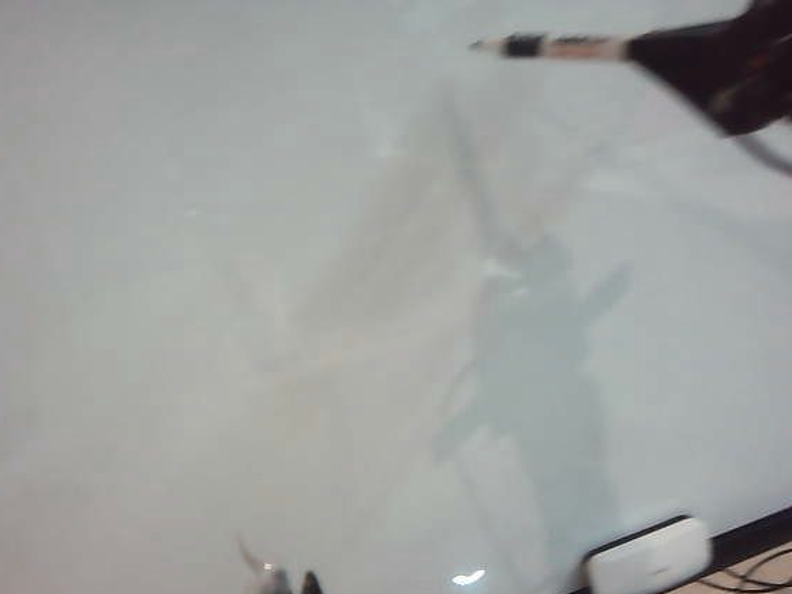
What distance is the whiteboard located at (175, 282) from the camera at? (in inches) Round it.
~20 in.
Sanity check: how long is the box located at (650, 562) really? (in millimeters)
~140 mm.
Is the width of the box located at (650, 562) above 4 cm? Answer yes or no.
Yes.
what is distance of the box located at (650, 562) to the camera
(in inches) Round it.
~26 in.
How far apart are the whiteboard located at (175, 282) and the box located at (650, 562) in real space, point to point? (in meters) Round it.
~0.54 m.
